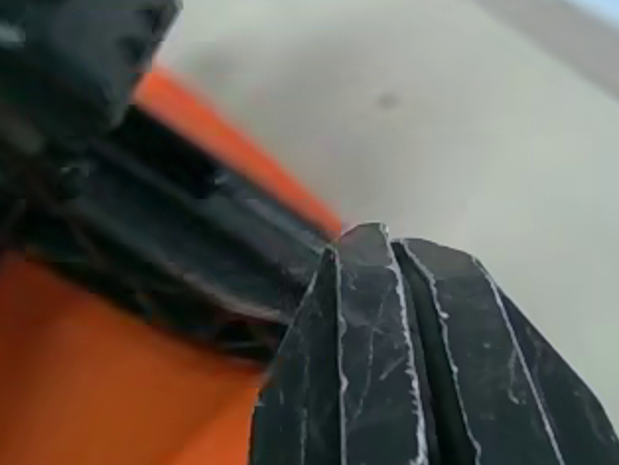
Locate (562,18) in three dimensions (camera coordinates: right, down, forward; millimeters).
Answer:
(83, -70, 244)

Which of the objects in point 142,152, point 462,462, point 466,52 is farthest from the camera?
point 466,52

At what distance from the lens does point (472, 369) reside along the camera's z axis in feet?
0.22

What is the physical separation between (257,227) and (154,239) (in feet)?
0.06

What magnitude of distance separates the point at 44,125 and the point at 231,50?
0.11 metres

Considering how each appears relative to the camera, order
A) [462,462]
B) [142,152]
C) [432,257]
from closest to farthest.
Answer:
[462,462] < [432,257] < [142,152]

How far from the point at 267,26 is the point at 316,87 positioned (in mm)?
26

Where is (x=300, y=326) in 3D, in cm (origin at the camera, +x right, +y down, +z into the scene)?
(-0.1, 0.9, 7.6)

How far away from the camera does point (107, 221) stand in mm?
121

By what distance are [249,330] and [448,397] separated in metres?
0.08

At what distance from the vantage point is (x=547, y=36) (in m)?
0.24

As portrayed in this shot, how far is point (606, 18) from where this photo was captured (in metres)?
0.25

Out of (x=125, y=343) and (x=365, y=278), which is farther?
(x=125, y=343)

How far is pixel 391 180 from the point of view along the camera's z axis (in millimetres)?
191

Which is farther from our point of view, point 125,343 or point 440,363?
point 125,343

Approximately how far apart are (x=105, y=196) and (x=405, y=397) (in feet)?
0.24

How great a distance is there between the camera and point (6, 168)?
111mm

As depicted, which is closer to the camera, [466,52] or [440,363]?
[440,363]

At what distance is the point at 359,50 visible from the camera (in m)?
0.22

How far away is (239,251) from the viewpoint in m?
0.13

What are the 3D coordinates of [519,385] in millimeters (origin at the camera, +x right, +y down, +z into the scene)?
(18, 13, 67)

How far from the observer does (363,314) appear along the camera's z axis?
0.241 ft
